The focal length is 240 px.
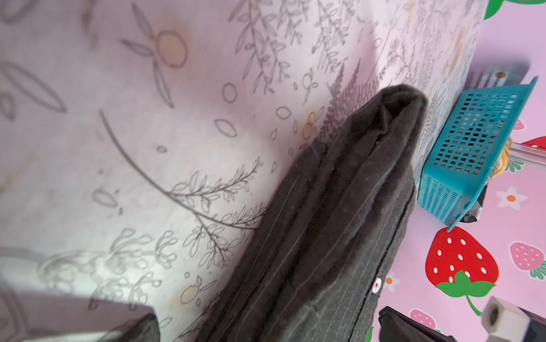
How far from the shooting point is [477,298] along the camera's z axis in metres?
0.63

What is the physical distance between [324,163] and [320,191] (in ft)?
0.05

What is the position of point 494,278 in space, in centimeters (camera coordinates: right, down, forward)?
(59.6, 27.2, 63.0)

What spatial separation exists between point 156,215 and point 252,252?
0.06 metres

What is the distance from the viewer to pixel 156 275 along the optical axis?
84mm

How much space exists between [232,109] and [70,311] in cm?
7.5

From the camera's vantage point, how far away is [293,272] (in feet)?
0.37

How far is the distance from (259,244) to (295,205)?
0.03 m

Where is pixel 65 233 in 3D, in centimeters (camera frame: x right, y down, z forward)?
(-5.2, 1.5, 5.9)

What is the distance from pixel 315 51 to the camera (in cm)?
11.0

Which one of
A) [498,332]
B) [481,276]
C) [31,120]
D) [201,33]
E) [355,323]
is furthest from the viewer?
[481,276]

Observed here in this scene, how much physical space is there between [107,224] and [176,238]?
0.080 feet

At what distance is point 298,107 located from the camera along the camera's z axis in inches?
4.50

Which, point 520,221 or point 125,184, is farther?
point 520,221

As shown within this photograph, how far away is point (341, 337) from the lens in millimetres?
160

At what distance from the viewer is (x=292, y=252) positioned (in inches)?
4.54

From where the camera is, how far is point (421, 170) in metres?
0.53

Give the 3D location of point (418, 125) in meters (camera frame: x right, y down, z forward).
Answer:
(0.069, -0.019, 0.116)

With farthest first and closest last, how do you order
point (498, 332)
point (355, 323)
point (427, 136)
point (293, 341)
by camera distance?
point (427, 136), point (498, 332), point (355, 323), point (293, 341)

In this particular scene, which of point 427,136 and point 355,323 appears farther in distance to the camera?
point 427,136

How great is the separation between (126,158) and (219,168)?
1.26 inches

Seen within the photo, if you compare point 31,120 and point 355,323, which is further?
point 355,323

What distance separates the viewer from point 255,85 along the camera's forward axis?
0.294ft
